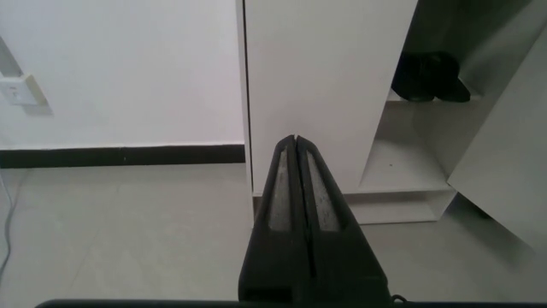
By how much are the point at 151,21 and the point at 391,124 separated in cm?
67.2

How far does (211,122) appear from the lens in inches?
31.15

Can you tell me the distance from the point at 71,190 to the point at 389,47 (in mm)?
878

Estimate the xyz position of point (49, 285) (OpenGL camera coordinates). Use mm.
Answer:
(-482, -277, -605)

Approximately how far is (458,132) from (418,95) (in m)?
0.185

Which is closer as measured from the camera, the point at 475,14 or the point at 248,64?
the point at 248,64

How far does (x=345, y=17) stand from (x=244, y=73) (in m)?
0.157

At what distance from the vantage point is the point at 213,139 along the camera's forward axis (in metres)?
0.830

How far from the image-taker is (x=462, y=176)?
1.987 ft

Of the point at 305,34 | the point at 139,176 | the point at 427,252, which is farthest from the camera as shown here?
the point at 139,176

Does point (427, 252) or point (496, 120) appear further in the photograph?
point (427, 252)

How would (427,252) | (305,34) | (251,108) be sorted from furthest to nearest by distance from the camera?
(427,252) → (251,108) → (305,34)

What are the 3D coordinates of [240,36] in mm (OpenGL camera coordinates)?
(-42, 160, -371)

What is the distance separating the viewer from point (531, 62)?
447 mm

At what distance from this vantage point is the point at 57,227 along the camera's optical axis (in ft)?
2.338

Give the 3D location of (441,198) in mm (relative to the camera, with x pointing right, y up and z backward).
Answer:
(418, -103, -691)

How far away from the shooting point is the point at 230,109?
76.4cm

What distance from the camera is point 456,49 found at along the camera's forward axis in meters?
0.624

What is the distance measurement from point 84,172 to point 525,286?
1.184 m

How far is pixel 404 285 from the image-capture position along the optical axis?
622 mm

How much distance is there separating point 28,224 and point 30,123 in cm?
27.0

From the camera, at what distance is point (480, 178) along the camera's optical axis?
1.874 feet

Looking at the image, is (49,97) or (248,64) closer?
(248,64)
